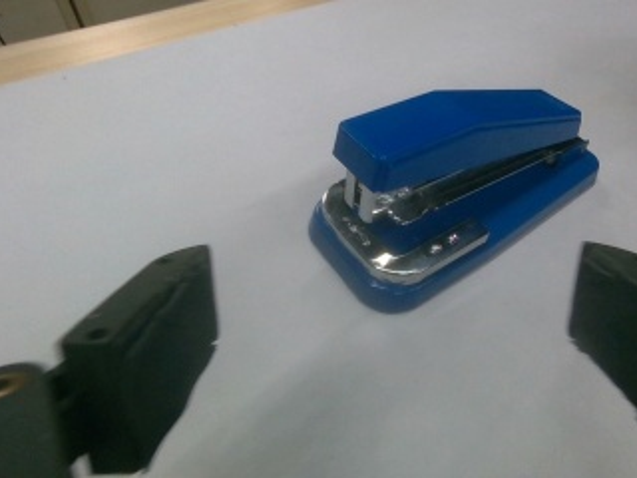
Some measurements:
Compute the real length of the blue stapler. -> I'd guess 11.6 cm.
